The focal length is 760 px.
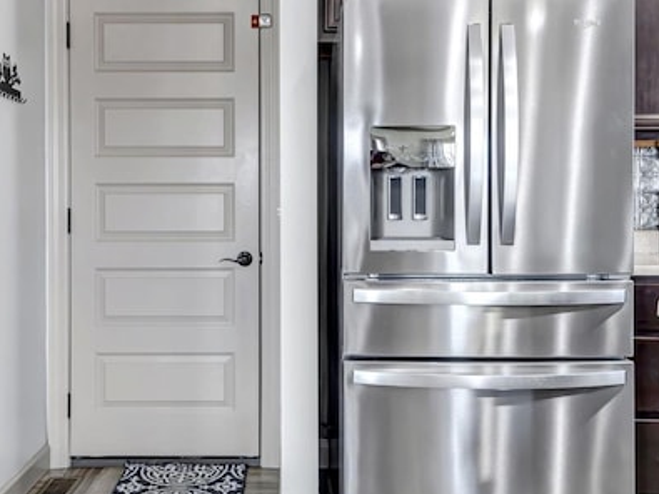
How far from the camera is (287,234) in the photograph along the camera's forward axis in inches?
97.4

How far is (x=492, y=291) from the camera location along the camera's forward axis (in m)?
2.38

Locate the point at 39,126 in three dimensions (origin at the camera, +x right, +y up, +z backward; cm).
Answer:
(-121, 50, -308)

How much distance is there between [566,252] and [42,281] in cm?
210

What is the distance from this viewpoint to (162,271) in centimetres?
329

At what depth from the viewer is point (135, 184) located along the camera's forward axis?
3.26 metres

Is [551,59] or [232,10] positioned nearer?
[551,59]

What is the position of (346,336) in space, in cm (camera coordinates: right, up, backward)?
(5, -28, -240)

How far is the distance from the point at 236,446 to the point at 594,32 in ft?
7.14

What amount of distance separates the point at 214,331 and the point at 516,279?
1.43 metres

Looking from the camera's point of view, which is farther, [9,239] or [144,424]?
[144,424]

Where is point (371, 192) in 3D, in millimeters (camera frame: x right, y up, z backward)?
(127, 168, -2372)

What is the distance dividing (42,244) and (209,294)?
2.43 feet

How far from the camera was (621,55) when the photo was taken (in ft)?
7.82

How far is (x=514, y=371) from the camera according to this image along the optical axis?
2.39 m

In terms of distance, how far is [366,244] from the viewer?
93.2 inches

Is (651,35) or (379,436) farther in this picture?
(651,35)

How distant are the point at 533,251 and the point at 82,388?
2011mm

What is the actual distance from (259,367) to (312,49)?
1.47 meters

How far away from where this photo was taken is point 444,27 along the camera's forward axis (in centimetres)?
232

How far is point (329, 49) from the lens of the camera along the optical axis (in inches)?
116
